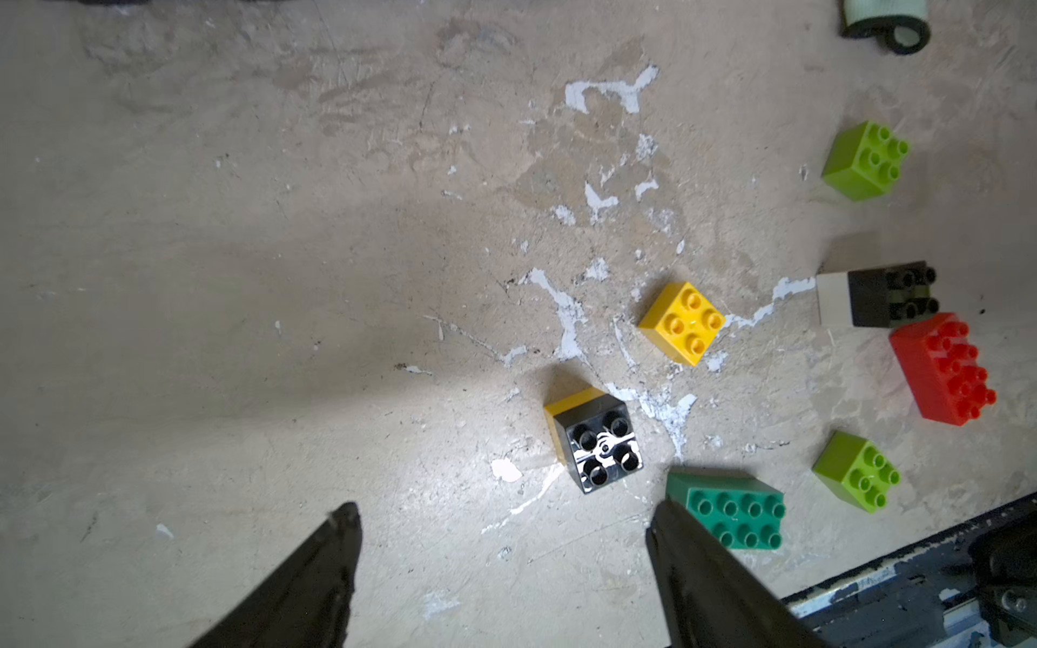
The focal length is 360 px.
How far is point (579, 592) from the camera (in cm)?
21.0
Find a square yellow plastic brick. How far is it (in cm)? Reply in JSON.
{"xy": [682, 322], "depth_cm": 19.4}
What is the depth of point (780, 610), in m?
0.062
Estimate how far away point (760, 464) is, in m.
0.232
